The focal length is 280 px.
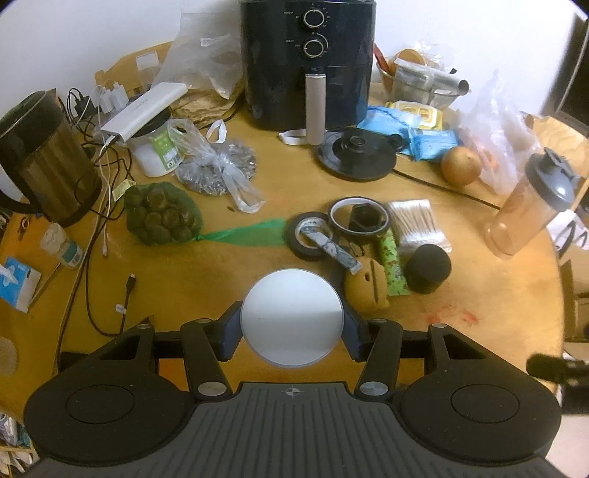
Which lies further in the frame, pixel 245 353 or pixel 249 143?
pixel 249 143

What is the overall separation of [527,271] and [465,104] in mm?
305

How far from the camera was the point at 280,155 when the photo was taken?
439 mm

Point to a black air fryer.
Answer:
(307, 62)

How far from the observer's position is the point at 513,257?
1.067 ft

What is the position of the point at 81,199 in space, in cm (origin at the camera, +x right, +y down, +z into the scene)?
(-39.0, -9.0, 38.8)

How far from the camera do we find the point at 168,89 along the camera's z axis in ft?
1.186

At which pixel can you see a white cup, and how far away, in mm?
(292, 309), 123 mm

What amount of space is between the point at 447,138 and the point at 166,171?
1.554 feet

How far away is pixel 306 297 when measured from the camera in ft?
0.408

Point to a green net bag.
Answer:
[161, 215]

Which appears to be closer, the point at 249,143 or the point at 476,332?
the point at 476,332

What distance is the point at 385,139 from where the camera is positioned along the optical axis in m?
0.430

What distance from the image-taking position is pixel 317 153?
16.40 inches

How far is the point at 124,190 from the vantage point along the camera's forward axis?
1.322ft

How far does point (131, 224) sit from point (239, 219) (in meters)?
0.158

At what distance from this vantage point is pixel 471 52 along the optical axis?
40.4cm

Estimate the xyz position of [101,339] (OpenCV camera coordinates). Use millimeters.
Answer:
(-262, 124, 293)

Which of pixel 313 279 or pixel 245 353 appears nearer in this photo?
pixel 313 279

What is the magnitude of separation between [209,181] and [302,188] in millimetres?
140
